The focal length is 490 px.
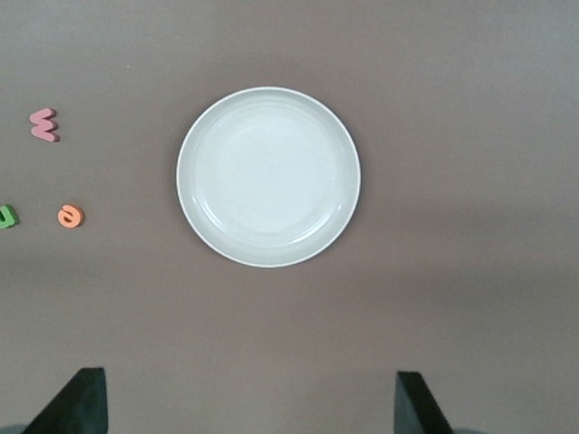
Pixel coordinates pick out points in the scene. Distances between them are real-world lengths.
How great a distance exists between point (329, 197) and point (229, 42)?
7.86 inches

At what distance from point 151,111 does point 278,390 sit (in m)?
0.372

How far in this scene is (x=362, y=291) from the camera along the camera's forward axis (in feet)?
1.934

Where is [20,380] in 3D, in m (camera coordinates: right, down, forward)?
(-0.338, 0.206, 0.618)

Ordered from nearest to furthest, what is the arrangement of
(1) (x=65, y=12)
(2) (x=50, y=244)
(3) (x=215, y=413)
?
(1) (x=65, y=12) → (2) (x=50, y=244) → (3) (x=215, y=413)

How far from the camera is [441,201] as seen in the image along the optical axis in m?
0.562

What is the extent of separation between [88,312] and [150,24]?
13.55 inches

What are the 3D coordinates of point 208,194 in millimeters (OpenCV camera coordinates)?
(-91, -25, 553)

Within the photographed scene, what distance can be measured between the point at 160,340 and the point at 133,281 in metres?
0.083

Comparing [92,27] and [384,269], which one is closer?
[92,27]

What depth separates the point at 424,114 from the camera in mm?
538

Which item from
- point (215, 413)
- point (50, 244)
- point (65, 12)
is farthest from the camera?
point (215, 413)

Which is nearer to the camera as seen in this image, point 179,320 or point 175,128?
point 175,128

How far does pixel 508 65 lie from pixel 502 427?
0.452 m

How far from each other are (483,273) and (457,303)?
0.047 metres

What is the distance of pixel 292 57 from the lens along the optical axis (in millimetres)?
521

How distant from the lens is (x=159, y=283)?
0.586 m

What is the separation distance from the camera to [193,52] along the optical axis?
519 mm

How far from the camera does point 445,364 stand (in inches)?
24.21

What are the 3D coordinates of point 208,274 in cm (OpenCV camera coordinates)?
(-9.6, 6.8, 58.4)

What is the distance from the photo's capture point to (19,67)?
521 millimetres

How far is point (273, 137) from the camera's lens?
0.539 m

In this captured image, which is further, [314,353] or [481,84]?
[314,353]
